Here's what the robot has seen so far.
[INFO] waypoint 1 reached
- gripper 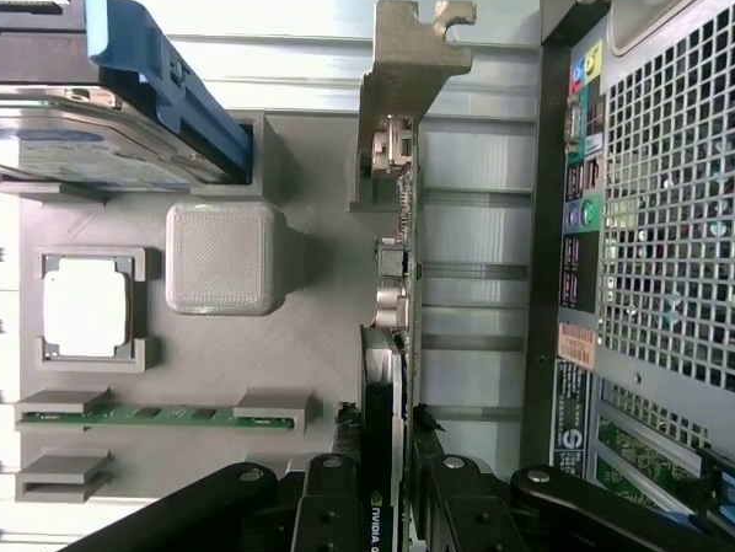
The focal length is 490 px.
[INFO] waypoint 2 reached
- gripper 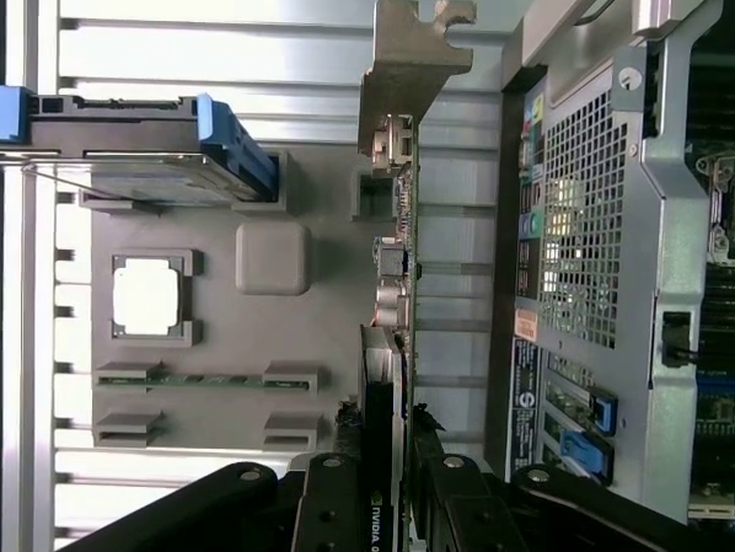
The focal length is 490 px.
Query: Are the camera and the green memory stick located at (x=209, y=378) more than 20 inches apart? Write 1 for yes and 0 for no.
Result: 0
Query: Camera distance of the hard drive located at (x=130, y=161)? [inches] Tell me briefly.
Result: About 7.4 inches.
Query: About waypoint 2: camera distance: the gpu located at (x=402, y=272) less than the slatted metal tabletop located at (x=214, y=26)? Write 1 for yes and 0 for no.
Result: 1
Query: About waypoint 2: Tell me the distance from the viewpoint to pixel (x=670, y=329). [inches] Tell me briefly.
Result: Its depth is about 6.7 inches.
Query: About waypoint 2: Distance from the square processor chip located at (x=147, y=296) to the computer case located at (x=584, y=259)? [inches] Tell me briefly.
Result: It's about 10.3 inches.
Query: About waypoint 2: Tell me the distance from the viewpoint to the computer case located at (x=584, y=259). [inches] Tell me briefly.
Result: Maybe 8.9 inches.
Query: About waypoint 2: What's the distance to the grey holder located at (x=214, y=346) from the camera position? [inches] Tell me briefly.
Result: The grey holder located at (x=214, y=346) sits about 13.1 inches away.
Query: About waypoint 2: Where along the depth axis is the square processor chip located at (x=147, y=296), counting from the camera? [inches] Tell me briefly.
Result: Roughly 12.3 inches.
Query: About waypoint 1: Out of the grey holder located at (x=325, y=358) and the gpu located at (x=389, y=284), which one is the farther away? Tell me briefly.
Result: The grey holder, it's more distant.
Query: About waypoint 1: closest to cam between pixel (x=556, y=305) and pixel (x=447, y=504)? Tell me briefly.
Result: Pixel (x=447, y=504) is the nearer one.
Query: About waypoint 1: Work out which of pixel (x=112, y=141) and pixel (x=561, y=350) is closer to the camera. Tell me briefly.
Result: Pixel (x=112, y=141), it seems.
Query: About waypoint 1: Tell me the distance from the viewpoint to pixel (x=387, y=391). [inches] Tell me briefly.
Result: Pixel (x=387, y=391) sits about 5.4 inches away.
